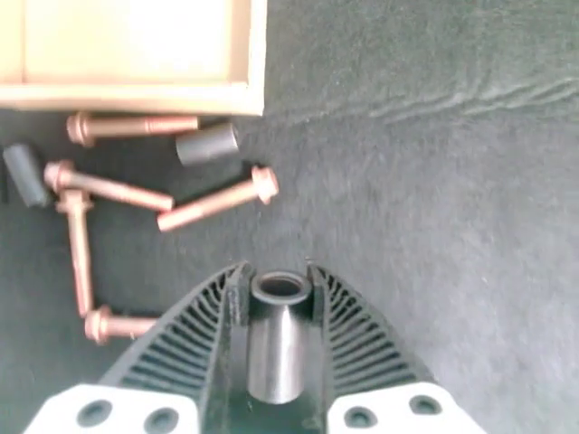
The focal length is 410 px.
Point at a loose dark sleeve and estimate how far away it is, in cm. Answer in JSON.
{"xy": [206, 144], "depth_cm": 24.0}
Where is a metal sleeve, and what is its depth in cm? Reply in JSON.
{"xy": [273, 339], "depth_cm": 12.0}
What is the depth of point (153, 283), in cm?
26.5
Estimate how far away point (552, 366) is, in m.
0.236
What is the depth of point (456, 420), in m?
0.075
